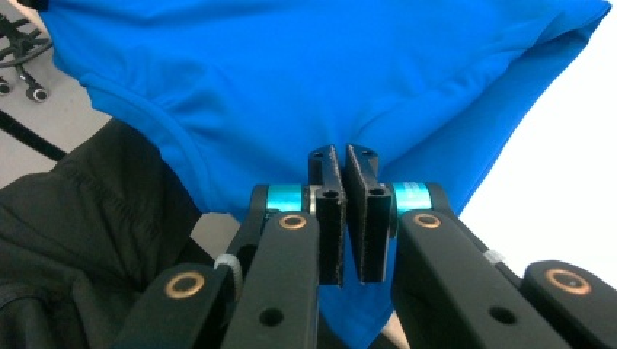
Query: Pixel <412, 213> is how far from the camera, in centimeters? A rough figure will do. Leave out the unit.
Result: 7
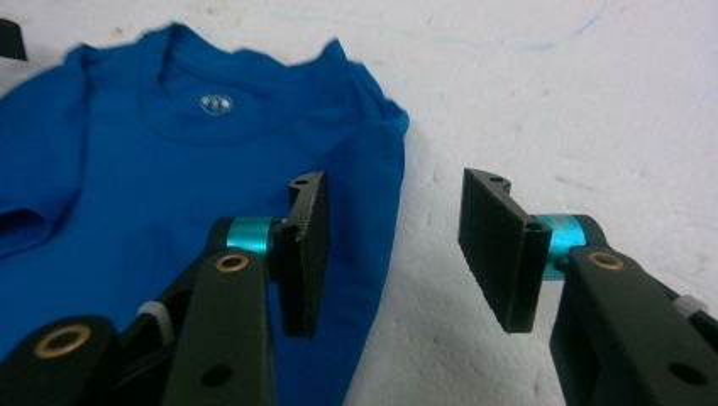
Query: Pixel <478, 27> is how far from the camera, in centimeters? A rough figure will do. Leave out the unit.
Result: 18
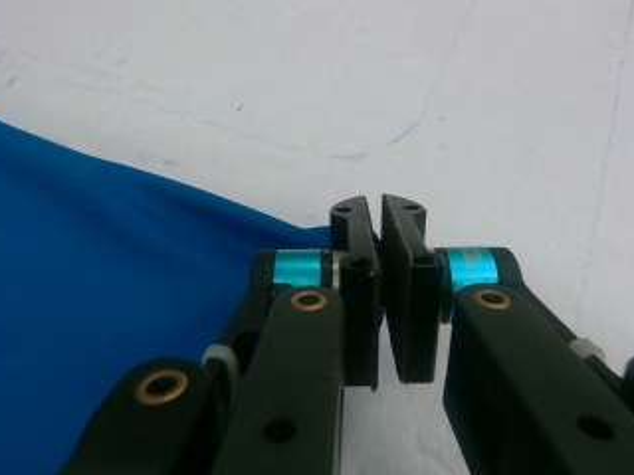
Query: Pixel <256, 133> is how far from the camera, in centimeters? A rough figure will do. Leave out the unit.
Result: 18
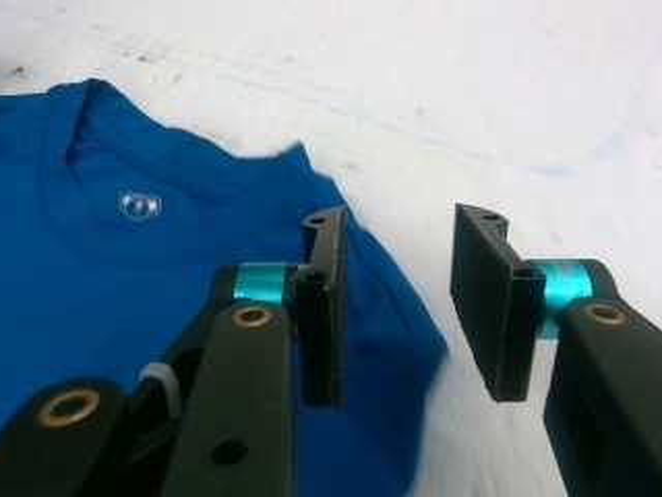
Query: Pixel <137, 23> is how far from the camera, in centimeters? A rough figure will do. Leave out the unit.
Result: 26
